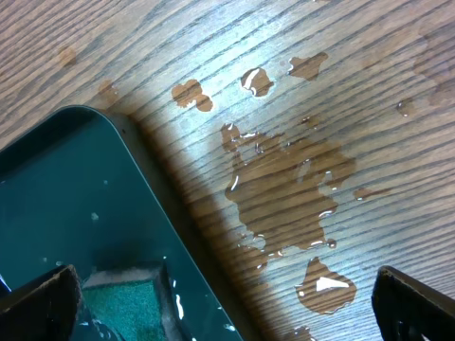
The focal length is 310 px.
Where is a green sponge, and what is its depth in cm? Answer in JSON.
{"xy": [122, 303], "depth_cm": 20.2}
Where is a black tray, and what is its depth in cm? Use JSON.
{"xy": [48, 208], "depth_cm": 22.3}
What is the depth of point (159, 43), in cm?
18.7
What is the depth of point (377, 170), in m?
0.186
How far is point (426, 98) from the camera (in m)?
0.173
